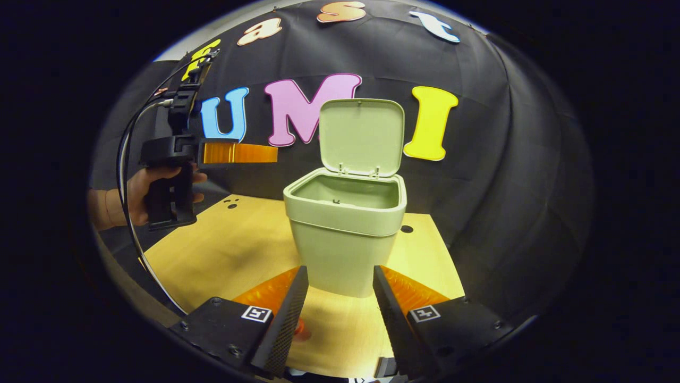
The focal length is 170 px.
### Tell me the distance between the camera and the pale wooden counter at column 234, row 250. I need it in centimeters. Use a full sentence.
The pale wooden counter at column 234, row 250 sits about 47.0 cm away.

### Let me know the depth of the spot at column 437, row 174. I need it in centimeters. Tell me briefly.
55.5 cm from the camera.

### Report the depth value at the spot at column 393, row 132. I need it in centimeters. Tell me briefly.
Depth: 32.3 cm.

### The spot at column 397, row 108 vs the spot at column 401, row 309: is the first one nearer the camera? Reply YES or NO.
NO.

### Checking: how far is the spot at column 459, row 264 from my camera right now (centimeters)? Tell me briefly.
Looks like 60.1 cm.

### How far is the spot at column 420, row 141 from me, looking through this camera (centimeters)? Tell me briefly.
Maybe 49.2 cm.

